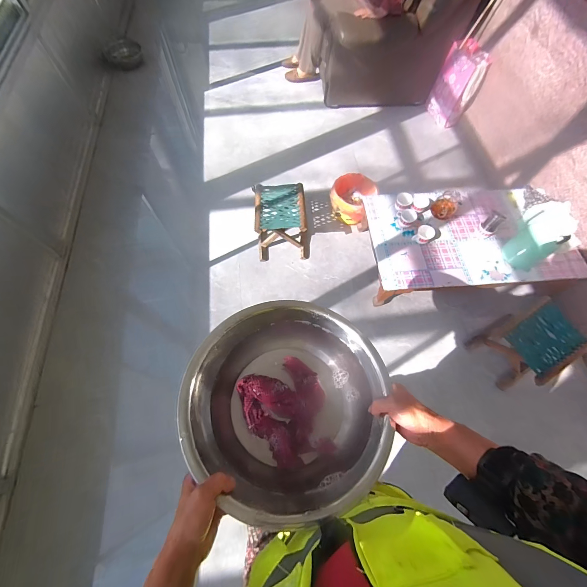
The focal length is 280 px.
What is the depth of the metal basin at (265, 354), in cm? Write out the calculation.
Endpoints: (285, 301), (285, 529)
True size ≈ 38.6 cm
Apparent size = 529 − 301 = 228 px
Distance from the camera = focal length × true size ÷ apparent size = 280 × 38.6 ÷ 228 = 47.4 cm
